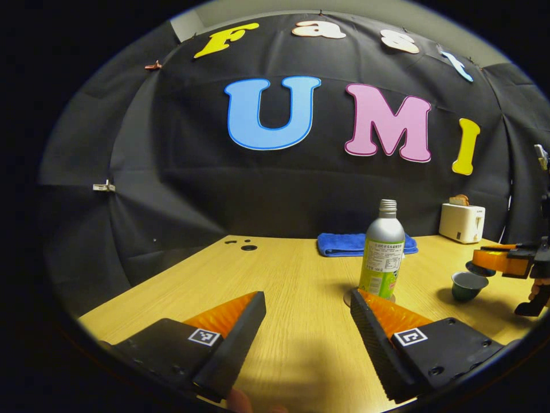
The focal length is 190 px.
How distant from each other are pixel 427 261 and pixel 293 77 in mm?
741

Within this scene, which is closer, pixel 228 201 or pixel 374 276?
pixel 374 276

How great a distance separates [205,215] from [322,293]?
1.590 ft

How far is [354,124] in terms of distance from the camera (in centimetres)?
48.1

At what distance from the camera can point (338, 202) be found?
1.814 feet

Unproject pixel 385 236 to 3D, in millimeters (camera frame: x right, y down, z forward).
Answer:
(136, 43, 198)

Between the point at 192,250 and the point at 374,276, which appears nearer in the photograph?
the point at 374,276

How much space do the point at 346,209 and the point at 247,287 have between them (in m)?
0.405

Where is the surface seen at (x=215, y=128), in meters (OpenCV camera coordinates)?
(-0.211, -0.288, 0.542)

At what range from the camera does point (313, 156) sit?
53.0cm

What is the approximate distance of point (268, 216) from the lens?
1.961 feet

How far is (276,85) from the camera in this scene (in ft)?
1.583

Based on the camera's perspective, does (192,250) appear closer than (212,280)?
No

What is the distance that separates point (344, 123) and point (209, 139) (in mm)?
433

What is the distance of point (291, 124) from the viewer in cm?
50.9

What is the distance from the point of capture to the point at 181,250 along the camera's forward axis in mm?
622

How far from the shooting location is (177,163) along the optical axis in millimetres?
585

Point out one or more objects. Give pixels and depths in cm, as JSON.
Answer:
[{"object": "green label", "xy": [381, 255], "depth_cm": 20.0}]
